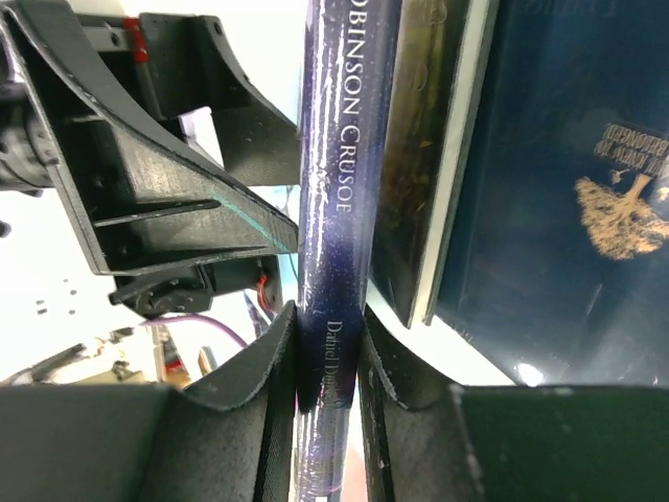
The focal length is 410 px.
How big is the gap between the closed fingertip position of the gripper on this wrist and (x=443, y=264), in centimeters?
7.0

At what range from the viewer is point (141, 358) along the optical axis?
1314 millimetres

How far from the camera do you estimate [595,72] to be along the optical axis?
126 mm

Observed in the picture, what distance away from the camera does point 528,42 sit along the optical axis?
0.14m

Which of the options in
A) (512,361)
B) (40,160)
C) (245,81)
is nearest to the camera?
(512,361)

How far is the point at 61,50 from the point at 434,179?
0.14m

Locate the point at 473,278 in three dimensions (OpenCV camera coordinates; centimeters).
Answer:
(6.3, 1.2, 18.2)

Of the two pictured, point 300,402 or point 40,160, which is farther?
point 40,160

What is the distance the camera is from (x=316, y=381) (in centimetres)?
12.1

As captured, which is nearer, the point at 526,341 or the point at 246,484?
the point at 246,484

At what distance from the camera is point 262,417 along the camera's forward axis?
7.4 centimetres

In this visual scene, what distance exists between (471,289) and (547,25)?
4.13 inches

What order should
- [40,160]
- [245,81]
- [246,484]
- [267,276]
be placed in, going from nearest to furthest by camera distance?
[246,484], [40,160], [245,81], [267,276]

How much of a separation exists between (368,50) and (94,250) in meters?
0.13

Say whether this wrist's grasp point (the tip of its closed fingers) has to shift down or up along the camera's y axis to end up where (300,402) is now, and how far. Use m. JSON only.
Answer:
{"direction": "down", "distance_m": 0.026}

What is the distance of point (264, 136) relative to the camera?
24.4 cm

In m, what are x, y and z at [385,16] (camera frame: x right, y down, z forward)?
(0.011, -0.049, 0.084)

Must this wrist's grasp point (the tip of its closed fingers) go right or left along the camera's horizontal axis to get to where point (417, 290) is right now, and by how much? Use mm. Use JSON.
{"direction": "right", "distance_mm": 41}

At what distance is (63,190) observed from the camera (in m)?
0.15

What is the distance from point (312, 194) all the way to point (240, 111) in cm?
16.3

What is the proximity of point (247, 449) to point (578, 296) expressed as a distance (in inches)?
5.16

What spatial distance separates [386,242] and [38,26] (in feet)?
0.53

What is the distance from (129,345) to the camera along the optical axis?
4.226 ft

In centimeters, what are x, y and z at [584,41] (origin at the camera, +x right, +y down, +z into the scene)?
(7.9, -6.6, 12.6)

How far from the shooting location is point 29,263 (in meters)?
0.36

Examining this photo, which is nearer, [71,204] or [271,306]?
[71,204]

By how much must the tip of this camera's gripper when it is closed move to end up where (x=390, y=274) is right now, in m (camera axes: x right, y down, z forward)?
(0.032, -0.009, 0.062)
